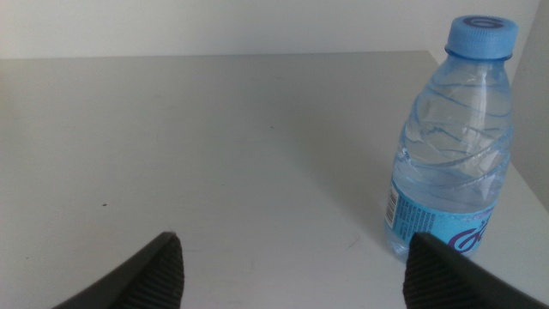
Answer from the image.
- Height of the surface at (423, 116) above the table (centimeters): 12
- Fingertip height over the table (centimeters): 14
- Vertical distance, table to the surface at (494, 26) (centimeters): 17
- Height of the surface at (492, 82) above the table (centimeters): 14
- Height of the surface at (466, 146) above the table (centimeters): 11
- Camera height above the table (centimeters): 23
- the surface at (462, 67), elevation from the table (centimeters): 15
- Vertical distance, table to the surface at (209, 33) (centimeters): 3
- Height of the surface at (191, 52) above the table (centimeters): 0
